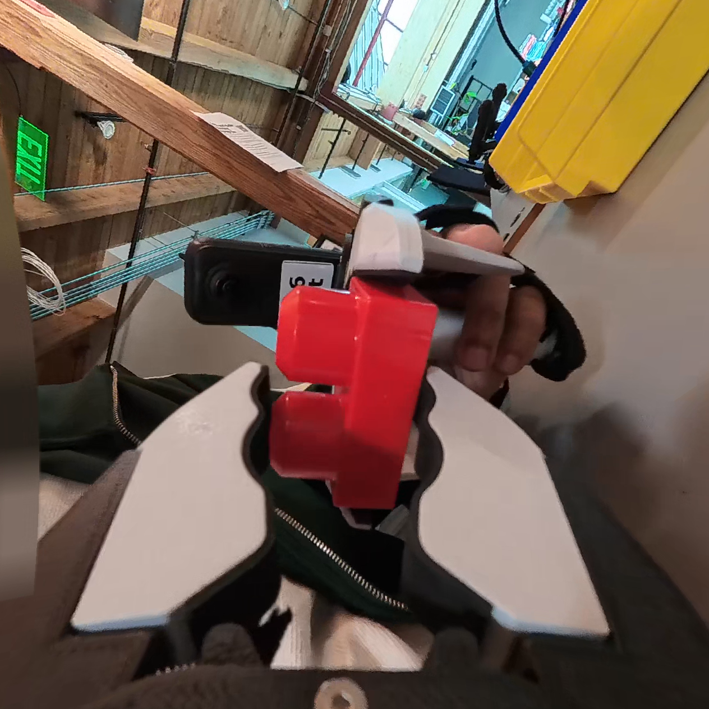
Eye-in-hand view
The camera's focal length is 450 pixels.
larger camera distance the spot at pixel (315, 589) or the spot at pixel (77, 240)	the spot at pixel (77, 240)
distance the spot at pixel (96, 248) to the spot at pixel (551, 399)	4651 millimeters
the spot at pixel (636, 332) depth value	244 millimeters
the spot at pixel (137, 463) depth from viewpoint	87 millimeters
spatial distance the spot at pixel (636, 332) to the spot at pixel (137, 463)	249 millimeters
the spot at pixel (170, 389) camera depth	387 millimeters
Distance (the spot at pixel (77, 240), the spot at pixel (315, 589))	4430 millimeters
